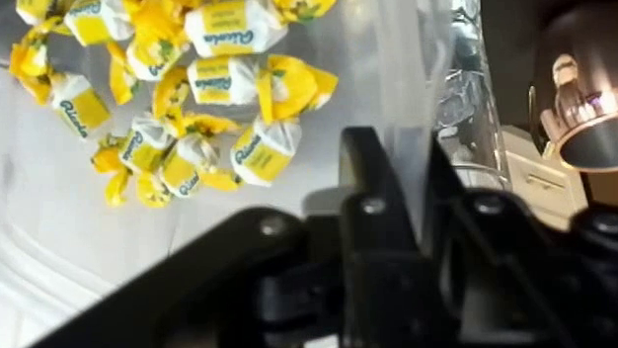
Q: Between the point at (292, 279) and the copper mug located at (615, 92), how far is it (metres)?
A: 0.423 m.
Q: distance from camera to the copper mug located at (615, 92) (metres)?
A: 0.486 m.
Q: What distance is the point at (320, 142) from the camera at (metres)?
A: 0.205 m.
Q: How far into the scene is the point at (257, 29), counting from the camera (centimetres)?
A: 18.8 cm.
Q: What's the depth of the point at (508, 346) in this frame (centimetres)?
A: 10.1 cm.
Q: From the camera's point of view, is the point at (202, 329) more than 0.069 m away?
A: Yes.
